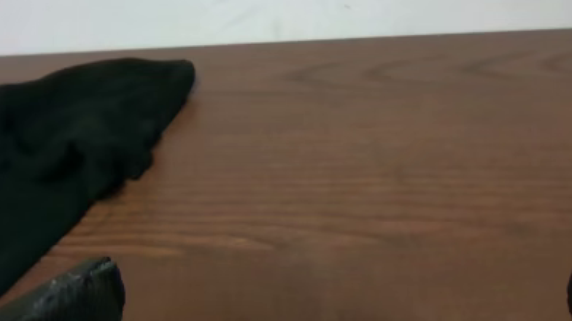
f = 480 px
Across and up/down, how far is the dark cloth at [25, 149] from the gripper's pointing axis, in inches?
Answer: 10.2 inches left / 4.8 inches down
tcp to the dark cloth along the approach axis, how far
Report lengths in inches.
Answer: approx. 10.0 inches
